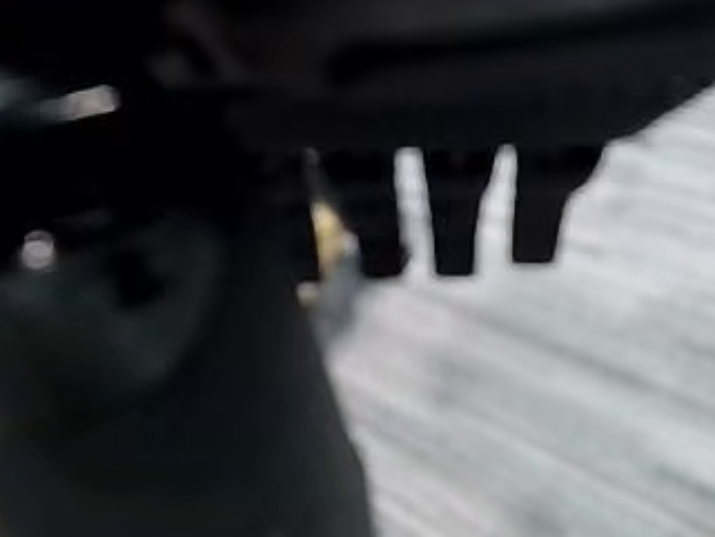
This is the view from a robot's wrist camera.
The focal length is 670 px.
**Find the distance between the spot at pixel 564,306 and the spot at pixel 105,444. Use inches. Answer in a sentence.**
The spot at pixel 105,444 lies at a distance from the spot at pixel 564,306 of about 22.9 in.

**Find the distance between the spot at pixel 263,177 and the spot at pixel 451,290. Use inches. Answer in a sentence.**
The spot at pixel 451,290 lies at a distance from the spot at pixel 263,177 of about 24.1 in.

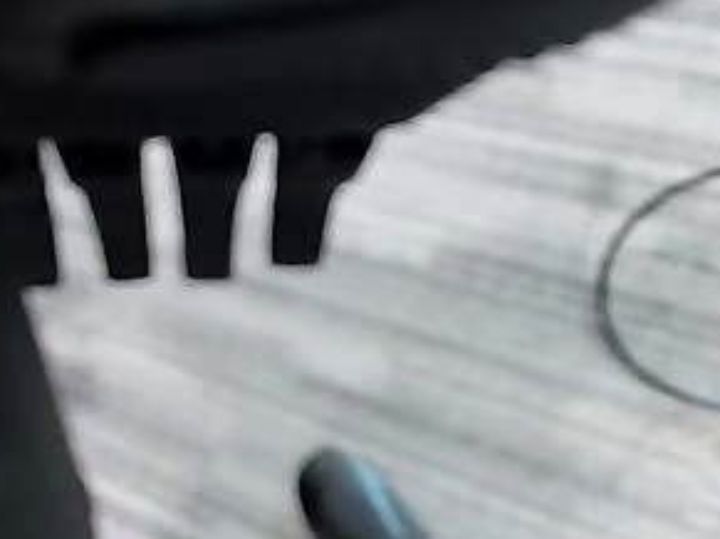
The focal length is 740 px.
**Find the distance between the spot at pixel 13,354 and the spot at pixel 476,119. Use inches. Answer in a sentence.**
The spot at pixel 476,119 lies at a distance from the spot at pixel 13,354 of about 22.8 in.

**Find the distance between the spot at pixel 587,194 and the spot at pixel 501,354. Use inches. Answer in a sentence.**
The spot at pixel 501,354 lies at a distance from the spot at pixel 587,194 of about 5.3 in.

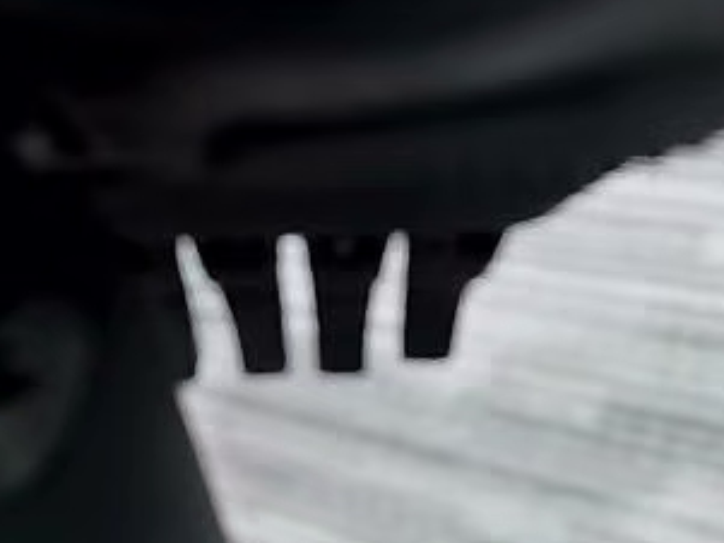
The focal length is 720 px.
**Find the distance between the spot at pixel 616,138 and the spot at pixel 681,354. Use inches. Answer in a sentence.**
The spot at pixel 681,354 lies at a distance from the spot at pixel 616,138 of about 21.4 in.

**Find the distance between the spot at pixel 592,354 and the spot at pixel 68,467. Use inches. Answer in a sentence.**
The spot at pixel 68,467 lies at a distance from the spot at pixel 592,354 of about 21.8 in.

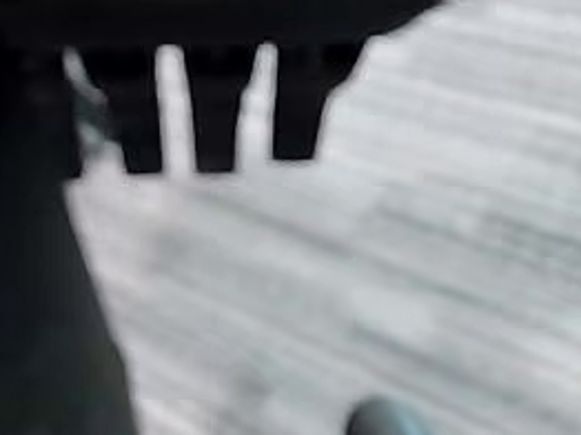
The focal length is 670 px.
**Find the distance between the spot at pixel 559,298 and the spot at pixel 3,365. Use inches. Answer in a sentence.**
The spot at pixel 3,365 lies at a distance from the spot at pixel 559,298 of about 21.8 in.

**Find the distance between the spot at pixel 426,81 and the spot at pixel 156,138. Use inches. Answer in a sentence.**
The spot at pixel 156,138 lies at a distance from the spot at pixel 426,81 of about 21.0 in.

